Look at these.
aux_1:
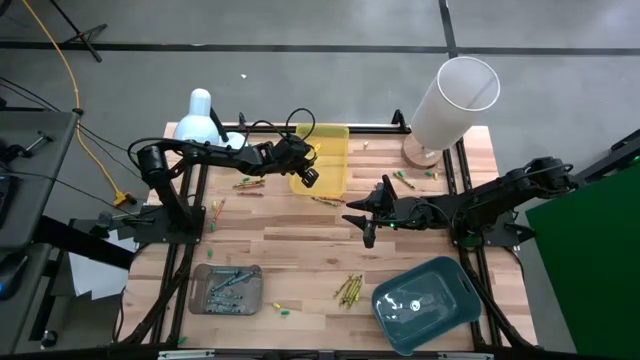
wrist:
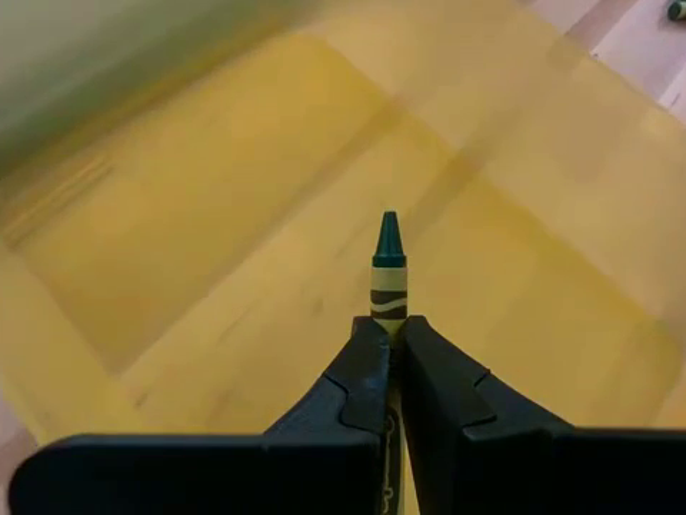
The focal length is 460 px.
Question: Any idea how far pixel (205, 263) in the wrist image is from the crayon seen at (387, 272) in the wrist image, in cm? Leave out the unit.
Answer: 9.4

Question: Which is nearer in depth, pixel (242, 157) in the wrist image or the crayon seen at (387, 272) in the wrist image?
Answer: crayon seen at (387, 272) in the wrist image

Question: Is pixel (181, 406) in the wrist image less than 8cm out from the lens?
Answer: no

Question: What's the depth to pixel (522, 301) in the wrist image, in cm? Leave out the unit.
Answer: 17.9

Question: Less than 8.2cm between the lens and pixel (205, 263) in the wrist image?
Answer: no

